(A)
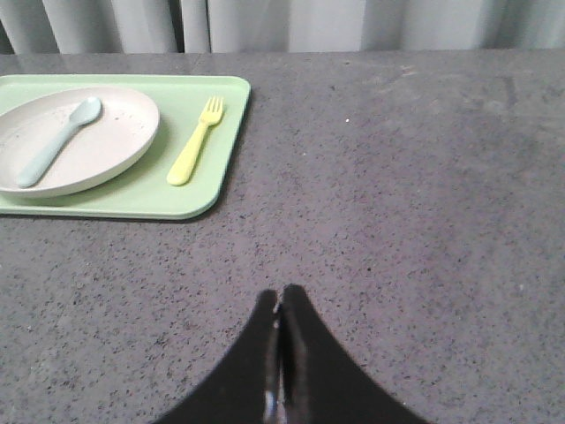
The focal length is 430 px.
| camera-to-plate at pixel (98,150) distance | 47.9 centimetres |
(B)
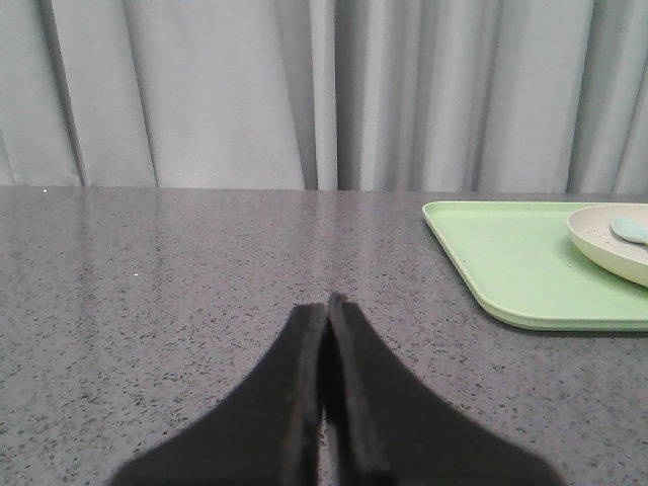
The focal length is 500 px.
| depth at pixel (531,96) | 63.8 centimetres |
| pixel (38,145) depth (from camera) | 63.6 centimetres |
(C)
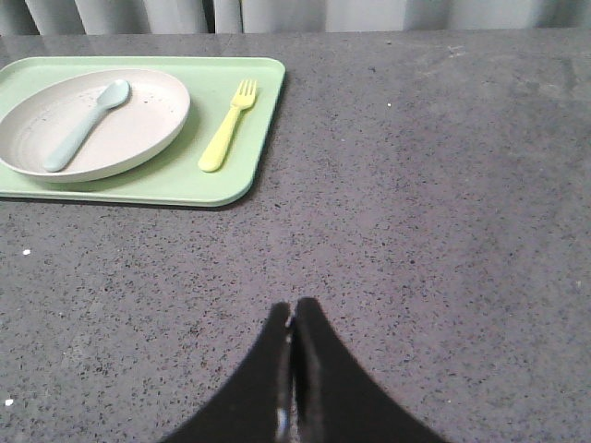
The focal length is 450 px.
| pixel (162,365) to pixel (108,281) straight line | 9.0 centimetres |
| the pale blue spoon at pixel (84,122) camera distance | 48.7 centimetres |
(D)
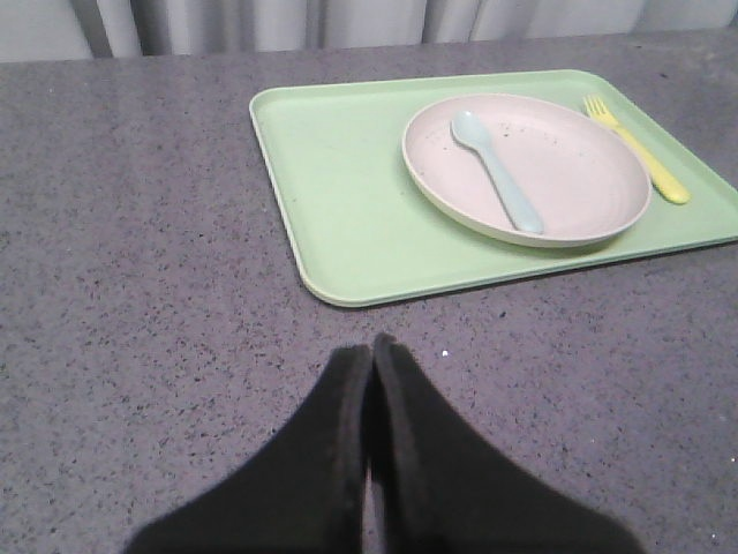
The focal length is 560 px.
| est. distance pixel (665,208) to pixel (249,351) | 35.4 centimetres |
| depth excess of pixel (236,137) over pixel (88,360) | 16.5 centimetres |
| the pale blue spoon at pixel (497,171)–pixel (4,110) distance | 41.7 centimetres |
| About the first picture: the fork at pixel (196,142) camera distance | 47.7 centimetres |
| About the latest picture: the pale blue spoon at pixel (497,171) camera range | 46.4 centimetres |
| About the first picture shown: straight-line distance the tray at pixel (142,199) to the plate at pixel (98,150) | 10.2 centimetres |
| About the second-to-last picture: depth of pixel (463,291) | 32.3 centimetres |
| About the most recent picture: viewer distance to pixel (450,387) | 33.0 centimetres |
